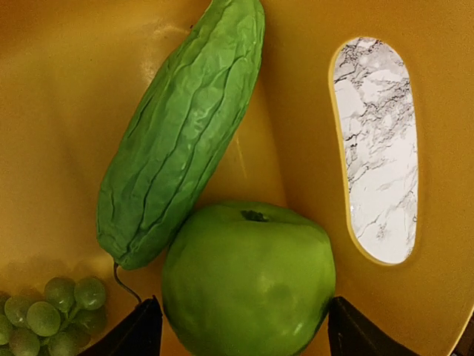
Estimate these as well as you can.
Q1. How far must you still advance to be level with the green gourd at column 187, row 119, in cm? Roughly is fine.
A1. Approximately 2 cm

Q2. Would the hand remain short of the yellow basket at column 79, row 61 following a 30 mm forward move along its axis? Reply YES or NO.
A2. YES

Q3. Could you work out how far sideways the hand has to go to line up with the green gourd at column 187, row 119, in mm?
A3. Left by 19 mm

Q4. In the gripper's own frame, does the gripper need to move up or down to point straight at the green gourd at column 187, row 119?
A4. Up

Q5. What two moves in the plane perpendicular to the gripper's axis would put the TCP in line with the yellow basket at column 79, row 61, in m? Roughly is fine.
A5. Left by 0.08 m; up by 0.10 m

